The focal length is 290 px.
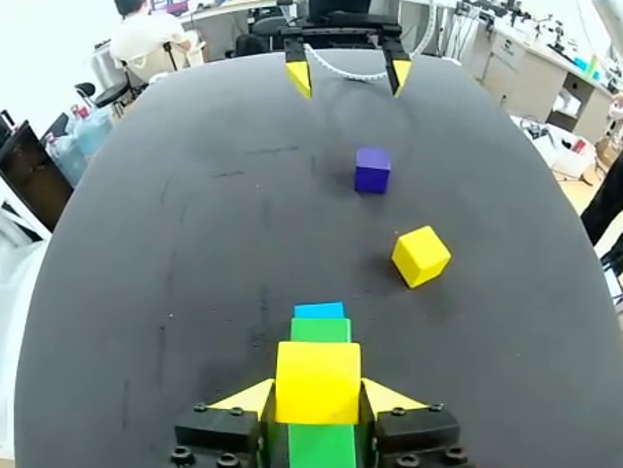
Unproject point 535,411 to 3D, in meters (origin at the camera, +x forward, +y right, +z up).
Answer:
(0.142, 0.178, -0.131)

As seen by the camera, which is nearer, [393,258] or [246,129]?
[393,258]

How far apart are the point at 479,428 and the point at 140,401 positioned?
25.2 cm

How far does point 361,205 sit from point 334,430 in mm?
196

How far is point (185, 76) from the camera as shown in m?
0.50

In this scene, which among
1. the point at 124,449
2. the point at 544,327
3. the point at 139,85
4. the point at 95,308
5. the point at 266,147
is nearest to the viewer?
the point at 124,449

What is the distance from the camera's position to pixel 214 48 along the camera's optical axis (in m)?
2.18

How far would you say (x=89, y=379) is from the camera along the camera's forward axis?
169 mm

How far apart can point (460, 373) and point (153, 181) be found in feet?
1.18

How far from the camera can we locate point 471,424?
0.15 metres

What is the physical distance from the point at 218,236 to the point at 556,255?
342 millimetres

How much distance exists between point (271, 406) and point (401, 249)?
152mm

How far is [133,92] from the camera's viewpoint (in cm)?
160.8

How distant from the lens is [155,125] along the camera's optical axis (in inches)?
15.14

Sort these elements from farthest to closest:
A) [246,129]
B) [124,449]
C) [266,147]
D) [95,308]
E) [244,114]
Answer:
[244,114], [246,129], [266,147], [95,308], [124,449]

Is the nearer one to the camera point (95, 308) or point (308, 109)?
point (95, 308)

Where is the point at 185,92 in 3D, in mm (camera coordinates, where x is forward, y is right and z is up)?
(444, -223, 263)

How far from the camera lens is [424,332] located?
19.1 centimetres

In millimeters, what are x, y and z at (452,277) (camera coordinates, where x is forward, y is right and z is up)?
(216, 116, -33)

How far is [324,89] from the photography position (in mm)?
402

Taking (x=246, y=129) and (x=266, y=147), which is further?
(x=246, y=129)

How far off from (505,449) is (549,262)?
188 mm

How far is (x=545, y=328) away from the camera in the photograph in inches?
7.17
